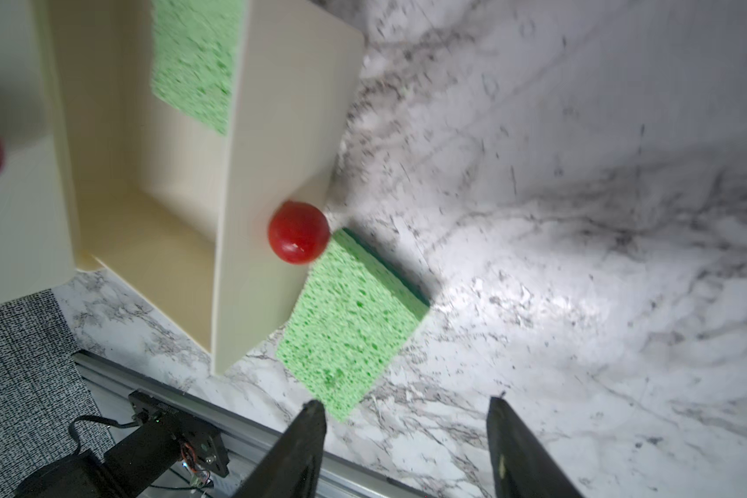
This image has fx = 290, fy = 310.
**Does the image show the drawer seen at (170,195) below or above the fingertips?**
The drawer seen at (170,195) appears above the fingertips in the image.

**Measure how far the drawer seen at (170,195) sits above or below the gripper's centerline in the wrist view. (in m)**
In the eye-in-hand camera, the up/down gap between the gripper's aim and the drawer seen at (170,195) is 0.019 m up.

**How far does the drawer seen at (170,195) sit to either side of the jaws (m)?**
The lateral offset of the drawer seen at (170,195) from the gripper fingertips is 0.196 m left.

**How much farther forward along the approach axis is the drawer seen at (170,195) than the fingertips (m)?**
The forward offset of the drawer seen at (170,195) from the gripper's fingertips along the gripper's axis is 0.171 m.

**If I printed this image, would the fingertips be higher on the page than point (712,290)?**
No.

